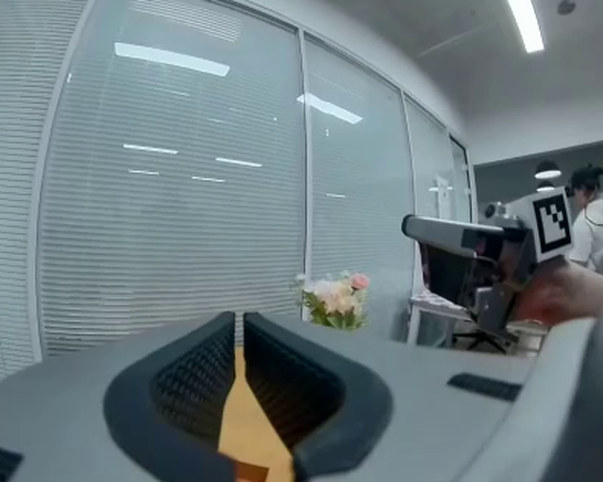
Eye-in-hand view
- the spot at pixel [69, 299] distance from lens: 20.5 inches
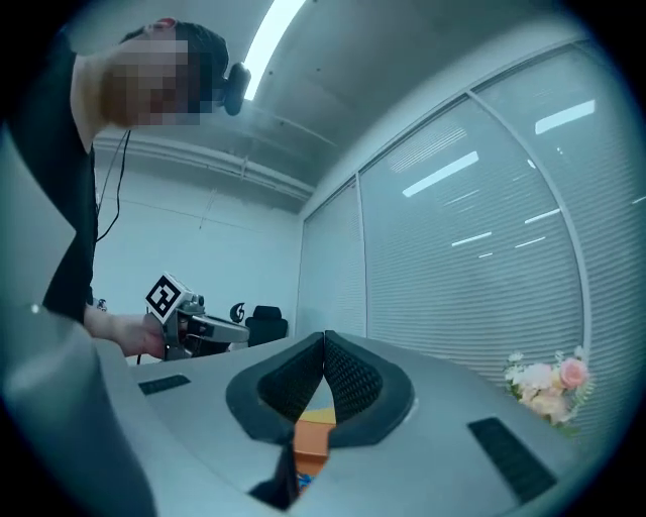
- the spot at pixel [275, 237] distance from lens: 83.3 inches
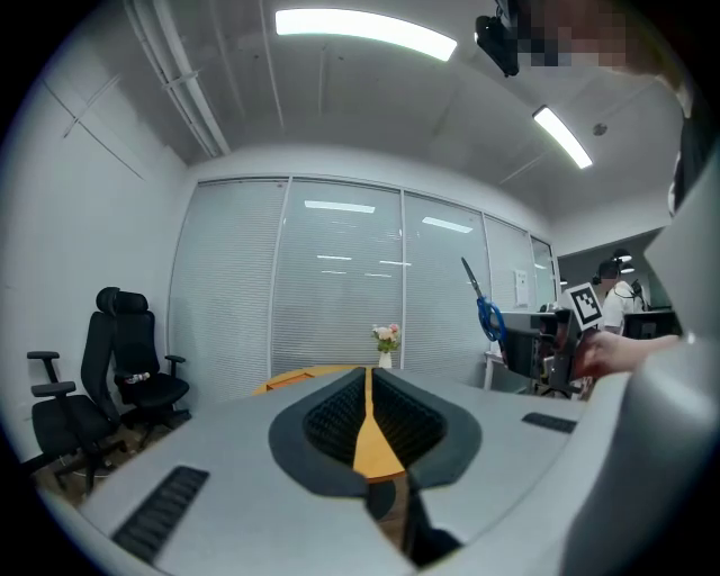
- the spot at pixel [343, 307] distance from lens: 53.7 inches
